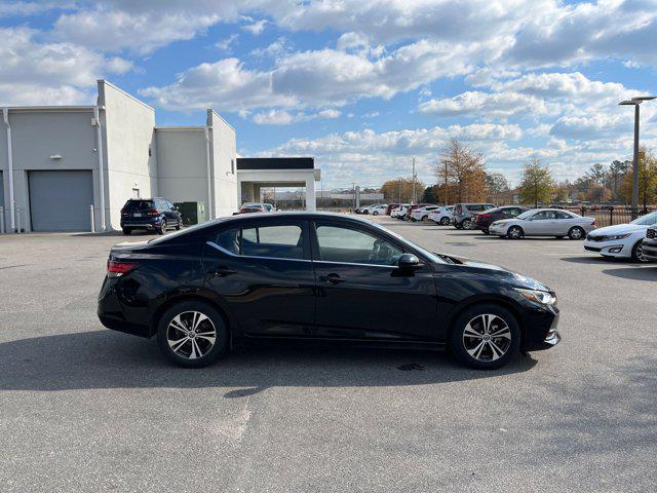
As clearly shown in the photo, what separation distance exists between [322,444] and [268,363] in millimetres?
1861

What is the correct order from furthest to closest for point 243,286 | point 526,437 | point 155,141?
point 155,141
point 243,286
point 526,437

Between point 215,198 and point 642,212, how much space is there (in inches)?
1038

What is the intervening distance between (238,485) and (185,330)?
2.32 m

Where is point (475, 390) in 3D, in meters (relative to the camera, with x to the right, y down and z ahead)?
(1.29, 1.26, 4.69)

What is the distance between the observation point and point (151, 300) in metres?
5.21

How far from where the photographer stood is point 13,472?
3260 mm

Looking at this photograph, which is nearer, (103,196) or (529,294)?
(529,294)

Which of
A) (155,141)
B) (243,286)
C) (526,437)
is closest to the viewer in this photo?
(526,437)

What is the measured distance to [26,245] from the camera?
19828mm

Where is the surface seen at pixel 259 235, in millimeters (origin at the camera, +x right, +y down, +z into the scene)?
(-695, -108, 5383)

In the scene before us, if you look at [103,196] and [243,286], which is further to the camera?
[103,196]

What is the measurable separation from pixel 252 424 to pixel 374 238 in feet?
7.17

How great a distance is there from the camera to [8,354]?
18.8 ft

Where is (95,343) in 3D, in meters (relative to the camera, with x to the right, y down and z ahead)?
(-2.68, 1.12, 6.19)

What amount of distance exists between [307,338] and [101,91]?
86.3 feet

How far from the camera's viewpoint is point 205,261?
5.23 m

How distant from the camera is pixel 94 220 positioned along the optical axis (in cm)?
2831

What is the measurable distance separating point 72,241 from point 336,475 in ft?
69.7

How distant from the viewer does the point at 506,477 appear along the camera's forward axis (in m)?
3.25

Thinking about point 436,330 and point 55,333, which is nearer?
point 436,330

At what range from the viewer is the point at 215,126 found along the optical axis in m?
37.2

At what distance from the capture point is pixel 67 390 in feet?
15.3
